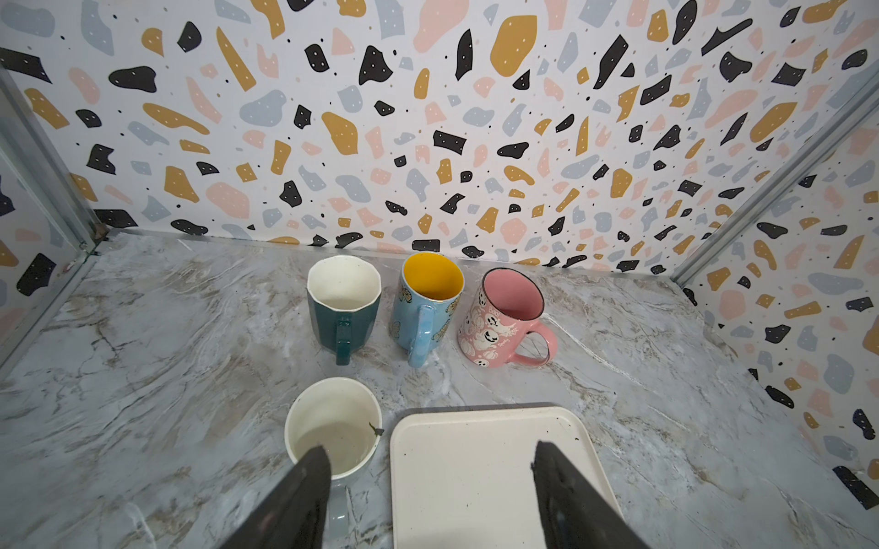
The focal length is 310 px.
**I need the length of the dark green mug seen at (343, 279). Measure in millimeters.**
~120 mm

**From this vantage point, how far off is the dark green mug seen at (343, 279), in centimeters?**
~39.2 cm

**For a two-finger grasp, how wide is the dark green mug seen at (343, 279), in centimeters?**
~7.6 cm

